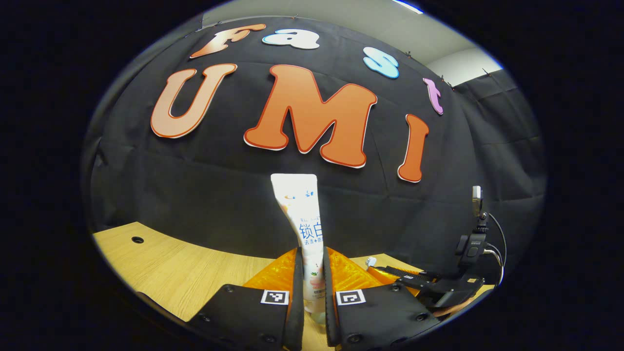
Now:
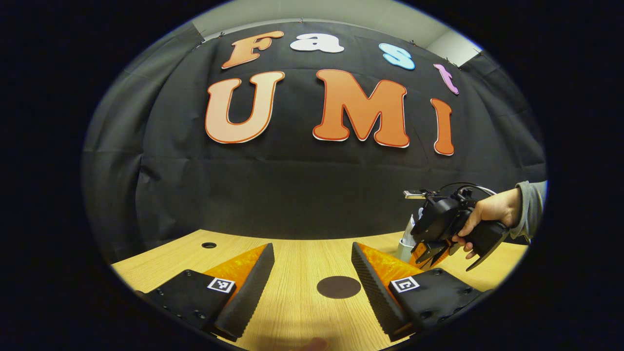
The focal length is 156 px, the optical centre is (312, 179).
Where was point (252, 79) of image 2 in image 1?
[206, 70]
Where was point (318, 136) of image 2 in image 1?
[248, 141]
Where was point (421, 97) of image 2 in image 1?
[395, 110]
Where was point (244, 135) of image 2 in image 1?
[177, 130]
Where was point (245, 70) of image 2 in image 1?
[208, 61]
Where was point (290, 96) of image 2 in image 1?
[234, 91]
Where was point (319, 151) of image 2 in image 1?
[249, 159]
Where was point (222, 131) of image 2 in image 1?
[161, 123]
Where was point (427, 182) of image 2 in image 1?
[381, 211]
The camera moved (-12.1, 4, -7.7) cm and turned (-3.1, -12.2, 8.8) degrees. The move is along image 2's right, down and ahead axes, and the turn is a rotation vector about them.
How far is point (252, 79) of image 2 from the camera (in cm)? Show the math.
Match in image 1: (206, 70)
Lens distortion: too large to triangulate
Depth: about 42.5 cm
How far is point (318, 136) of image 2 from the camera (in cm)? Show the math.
Match in image 1: (248, 141)
Lens distortion: too large to triangulate
Depth: about 47.1 cm
